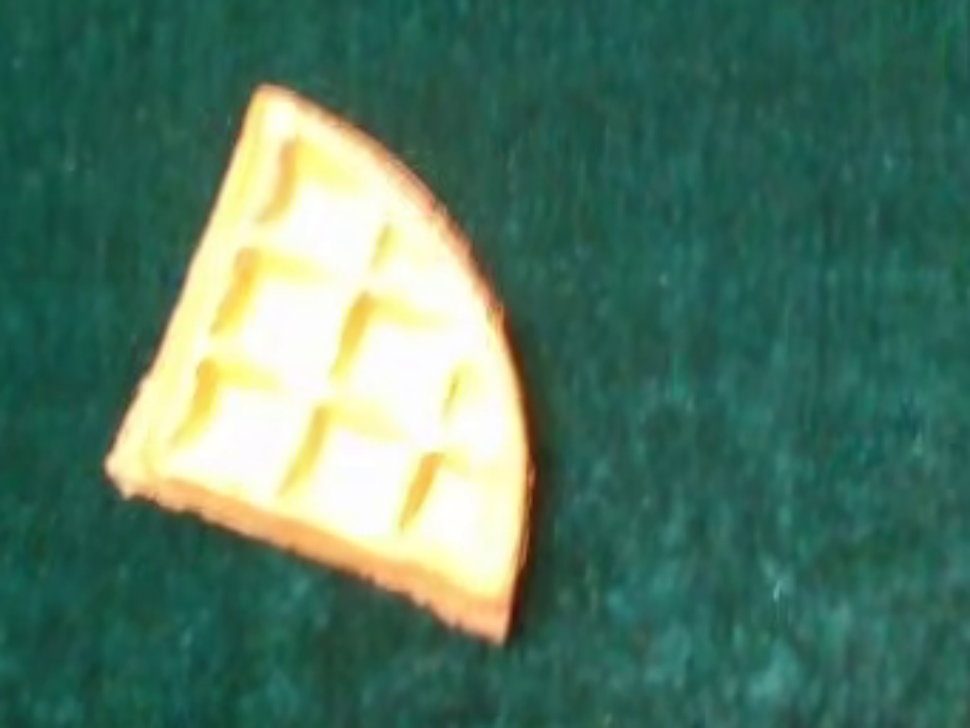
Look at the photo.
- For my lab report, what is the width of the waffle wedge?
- 2.9in
